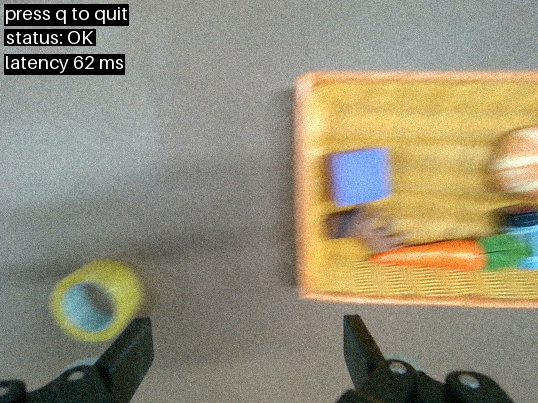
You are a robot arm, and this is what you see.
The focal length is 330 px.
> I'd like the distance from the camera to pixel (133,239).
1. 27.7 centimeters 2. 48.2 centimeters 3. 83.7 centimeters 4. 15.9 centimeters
2
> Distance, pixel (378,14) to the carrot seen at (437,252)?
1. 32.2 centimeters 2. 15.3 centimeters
1
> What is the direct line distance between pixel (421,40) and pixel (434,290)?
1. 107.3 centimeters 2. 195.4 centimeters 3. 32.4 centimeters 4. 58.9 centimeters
3
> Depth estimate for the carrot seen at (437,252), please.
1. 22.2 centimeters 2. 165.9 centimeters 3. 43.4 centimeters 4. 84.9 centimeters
3
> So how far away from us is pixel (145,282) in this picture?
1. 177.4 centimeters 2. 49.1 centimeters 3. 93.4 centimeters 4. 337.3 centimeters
2
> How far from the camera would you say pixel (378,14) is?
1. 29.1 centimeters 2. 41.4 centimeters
2
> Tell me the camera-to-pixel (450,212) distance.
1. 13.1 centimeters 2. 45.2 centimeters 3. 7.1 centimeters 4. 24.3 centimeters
2
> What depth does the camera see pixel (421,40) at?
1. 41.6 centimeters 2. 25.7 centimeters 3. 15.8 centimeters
1
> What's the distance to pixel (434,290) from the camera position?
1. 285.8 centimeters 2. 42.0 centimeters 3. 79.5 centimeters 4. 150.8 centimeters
2
